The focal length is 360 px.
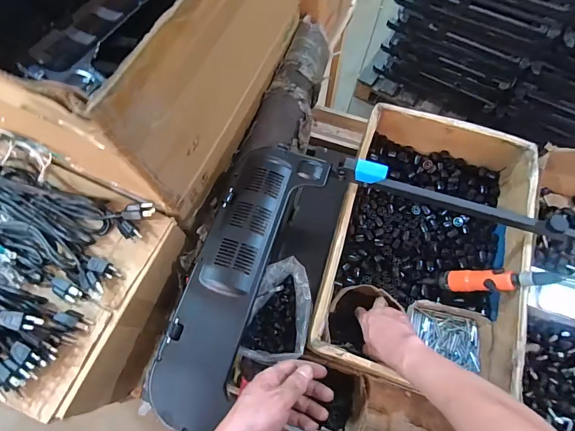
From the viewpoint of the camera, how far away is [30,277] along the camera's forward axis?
60.9 centimetres

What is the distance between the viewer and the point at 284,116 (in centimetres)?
74.6

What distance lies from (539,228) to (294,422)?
51.4 cm

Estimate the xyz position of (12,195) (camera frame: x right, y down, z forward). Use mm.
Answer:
(-489, -35, 638)

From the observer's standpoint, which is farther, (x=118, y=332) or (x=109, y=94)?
(x=118, y=332)

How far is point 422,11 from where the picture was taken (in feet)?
4.330

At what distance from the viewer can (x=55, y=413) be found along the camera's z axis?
1.721 feet

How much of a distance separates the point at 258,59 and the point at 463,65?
3.736 ft

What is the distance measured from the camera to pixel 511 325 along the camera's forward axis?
0.642m

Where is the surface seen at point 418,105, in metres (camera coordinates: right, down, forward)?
(0.604, -0.511, 1.656)

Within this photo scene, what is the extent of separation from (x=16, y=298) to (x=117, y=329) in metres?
0.160

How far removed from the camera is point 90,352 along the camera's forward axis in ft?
1.811

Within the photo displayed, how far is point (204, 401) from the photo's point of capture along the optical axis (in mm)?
538

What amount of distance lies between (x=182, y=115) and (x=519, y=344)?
0.654m

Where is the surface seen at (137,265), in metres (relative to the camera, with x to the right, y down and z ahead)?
(-0.254, 0.083, 0.609)

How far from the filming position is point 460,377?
1.510 feet

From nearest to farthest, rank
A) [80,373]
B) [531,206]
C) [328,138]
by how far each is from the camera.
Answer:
1. [80,373]
2. [531,206]
3. [328,138]

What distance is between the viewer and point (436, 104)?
1.677 metres

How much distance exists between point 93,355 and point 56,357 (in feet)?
0.180

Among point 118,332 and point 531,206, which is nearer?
point 118,332

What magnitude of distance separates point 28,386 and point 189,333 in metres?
0.237

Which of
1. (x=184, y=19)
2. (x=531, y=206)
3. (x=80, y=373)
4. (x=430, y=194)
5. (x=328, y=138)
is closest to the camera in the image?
(x=184, y=19)

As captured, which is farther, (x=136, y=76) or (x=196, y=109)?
(x=196, y=109)
